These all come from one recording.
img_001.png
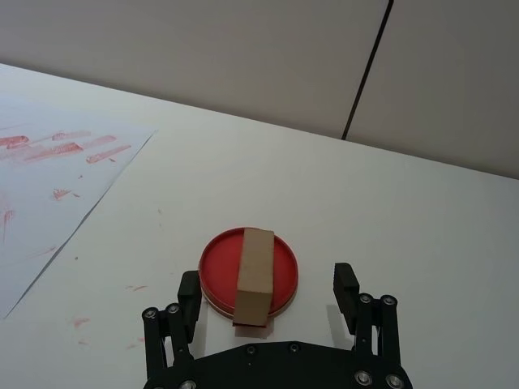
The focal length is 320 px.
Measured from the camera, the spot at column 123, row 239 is 23.0 centimeters away.
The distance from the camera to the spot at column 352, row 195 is 29.0 centimeters.
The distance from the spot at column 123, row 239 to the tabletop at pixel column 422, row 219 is 24.7 centimeters.
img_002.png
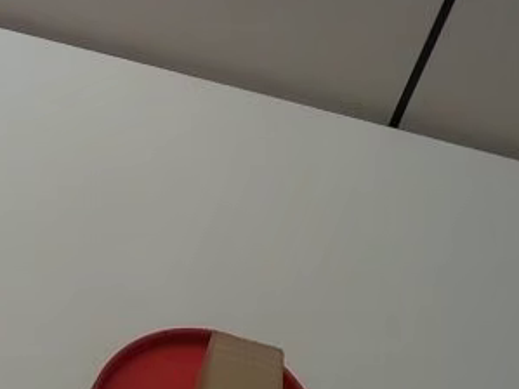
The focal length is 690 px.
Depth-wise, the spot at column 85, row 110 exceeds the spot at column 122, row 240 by 5.0 centimeters.
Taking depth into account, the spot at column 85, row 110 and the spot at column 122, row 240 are 7.7 centimeters apart.
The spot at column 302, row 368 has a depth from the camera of 22.2 centimeters.
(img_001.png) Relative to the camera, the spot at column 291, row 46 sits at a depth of 30.6 centimeters.
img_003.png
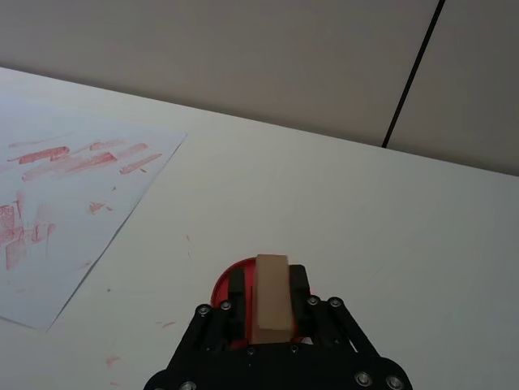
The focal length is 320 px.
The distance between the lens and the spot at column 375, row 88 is 29.5 centimeters.
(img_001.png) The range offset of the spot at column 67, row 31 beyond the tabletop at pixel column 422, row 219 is 5.9 centimeters.
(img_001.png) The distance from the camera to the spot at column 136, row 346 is 17.8 centimeters.
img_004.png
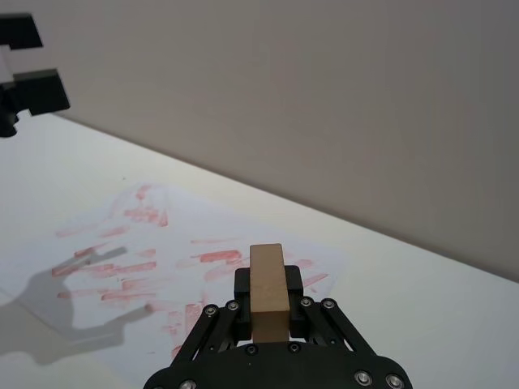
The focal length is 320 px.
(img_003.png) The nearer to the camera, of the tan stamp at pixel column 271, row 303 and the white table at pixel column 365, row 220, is the tan stamp.
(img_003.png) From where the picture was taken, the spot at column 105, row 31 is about 33.3 centimeters away.
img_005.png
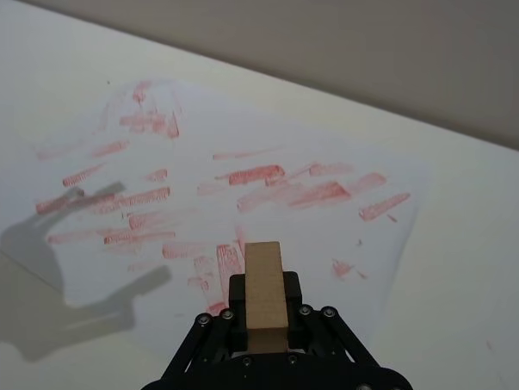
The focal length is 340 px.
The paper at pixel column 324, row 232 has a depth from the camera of 22.0 centimeters.
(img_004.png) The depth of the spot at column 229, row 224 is 37.8 centimeters.
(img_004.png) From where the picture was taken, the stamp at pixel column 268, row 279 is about 15.7 centimeters away.
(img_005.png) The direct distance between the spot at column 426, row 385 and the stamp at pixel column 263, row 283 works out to 9.5 centimeters.
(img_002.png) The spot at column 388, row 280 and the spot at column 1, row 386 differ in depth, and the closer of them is the spot at column 1, row 386.
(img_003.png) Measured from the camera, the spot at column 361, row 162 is 29.8 centimeters away.
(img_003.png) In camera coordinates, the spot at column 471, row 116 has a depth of 28.7 centimeters.
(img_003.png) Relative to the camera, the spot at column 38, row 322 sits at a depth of 20.0 centimeters.
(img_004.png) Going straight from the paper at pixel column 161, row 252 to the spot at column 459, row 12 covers 34.4 centimeters.
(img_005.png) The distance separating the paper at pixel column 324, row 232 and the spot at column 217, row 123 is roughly 13.3 centimeters.
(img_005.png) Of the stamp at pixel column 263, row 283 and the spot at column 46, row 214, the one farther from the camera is the spot at column 46, row 214.
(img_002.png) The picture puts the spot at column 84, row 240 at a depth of 23.8 centimeters.
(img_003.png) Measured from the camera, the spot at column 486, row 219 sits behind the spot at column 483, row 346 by 6.3 centimeters.
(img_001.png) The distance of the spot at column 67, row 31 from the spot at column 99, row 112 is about 9.5 centimeters.
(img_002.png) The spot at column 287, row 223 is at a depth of 27.1 centimeters.
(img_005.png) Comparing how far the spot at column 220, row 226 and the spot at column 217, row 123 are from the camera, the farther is the spot at column 217, row 123.
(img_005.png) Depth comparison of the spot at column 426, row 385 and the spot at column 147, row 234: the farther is the spot at column 147, row 234.
